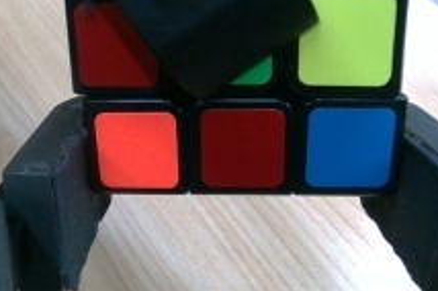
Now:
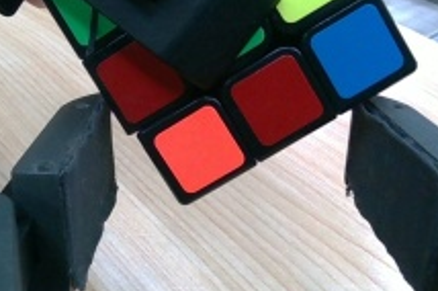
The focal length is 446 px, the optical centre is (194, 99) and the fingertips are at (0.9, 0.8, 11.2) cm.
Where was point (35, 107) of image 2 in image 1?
[39, 14]
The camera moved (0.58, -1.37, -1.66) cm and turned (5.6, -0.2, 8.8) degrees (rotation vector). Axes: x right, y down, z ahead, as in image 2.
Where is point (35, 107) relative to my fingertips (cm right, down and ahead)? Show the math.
Match in image 1: (39, 14)
Lens distortion: small
With the camera's turn undone = (39, 14) rotated by (-5.6, 0.2, -8.8) degrees = (35, 83)
Shift in y = 83 - 107 = -24 px
Pixels from centre = 83 - 99 = -16 px
Depth = (focal length × move down - pixels from centre × move ahead) / shift = (446 × (-1.37) - (-16) × (-1.66)) / (-24) = (-611.02 - 26.56) / (-24) = -637.58 / (-24) = 26.6 cm
Right of the camera = (x - centre x) × depth / focal length = (35 - 194) × 26.6 / 446 = -9.5 cm
Down from the camera = (y - centre y) × depth / focal length = (107 - 99) × 26.6 / 446 = 0.5 cm
From the fingertips = (right, down, depth) - fingertips = (-9.5, 0.5, 26.6) - (0.9, 0.8, 11.2) = (-10.4, -0.3, 15.4) cm
Would the fingertips close on that exact spot? no
